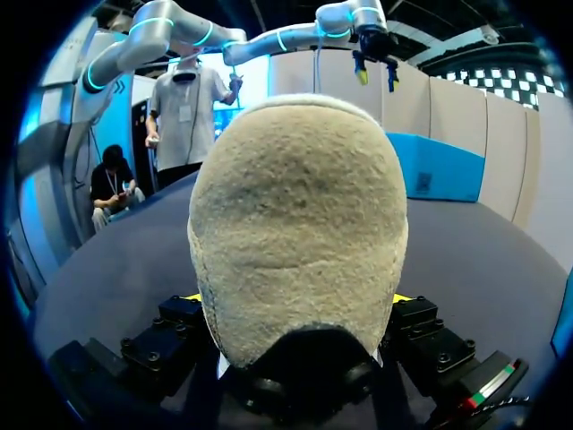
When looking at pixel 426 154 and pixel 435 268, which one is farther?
pixel 426 154

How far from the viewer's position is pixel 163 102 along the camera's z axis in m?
0.71

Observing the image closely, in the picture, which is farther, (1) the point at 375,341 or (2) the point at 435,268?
(2) the point at 435,268

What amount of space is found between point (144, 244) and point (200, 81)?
107.7cm

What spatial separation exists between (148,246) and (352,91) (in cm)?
193.1

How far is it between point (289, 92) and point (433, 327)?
2051mm

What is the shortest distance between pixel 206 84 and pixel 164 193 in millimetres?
847

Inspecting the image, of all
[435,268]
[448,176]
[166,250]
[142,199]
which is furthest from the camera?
[142,199]

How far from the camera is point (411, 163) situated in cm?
34.4

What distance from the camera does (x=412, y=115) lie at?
60.49 inches

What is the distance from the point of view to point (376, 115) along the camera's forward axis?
1.50 m

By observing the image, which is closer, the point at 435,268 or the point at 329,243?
the point at 329,243

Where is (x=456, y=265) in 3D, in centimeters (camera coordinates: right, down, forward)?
(18.0, 5.2, 15.6)

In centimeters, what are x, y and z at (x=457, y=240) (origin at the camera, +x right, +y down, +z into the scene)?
(23.2, 2.9, 20.4)

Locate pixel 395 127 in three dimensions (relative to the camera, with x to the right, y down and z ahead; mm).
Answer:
(976, -939, 1564)

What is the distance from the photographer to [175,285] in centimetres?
13.8

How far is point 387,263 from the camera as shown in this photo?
0.06 m

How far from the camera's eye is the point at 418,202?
13.57 inches

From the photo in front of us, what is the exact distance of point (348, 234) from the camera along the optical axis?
5.4 cm

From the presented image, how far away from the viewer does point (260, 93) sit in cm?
156.9

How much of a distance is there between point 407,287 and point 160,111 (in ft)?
4.23

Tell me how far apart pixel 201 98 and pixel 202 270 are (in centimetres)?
117.0

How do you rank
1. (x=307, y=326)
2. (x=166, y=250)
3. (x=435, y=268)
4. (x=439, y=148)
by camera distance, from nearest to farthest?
(x=307, y=326) → (x=435, y=268) → (x=166, y=250) → (x=439, y=148)
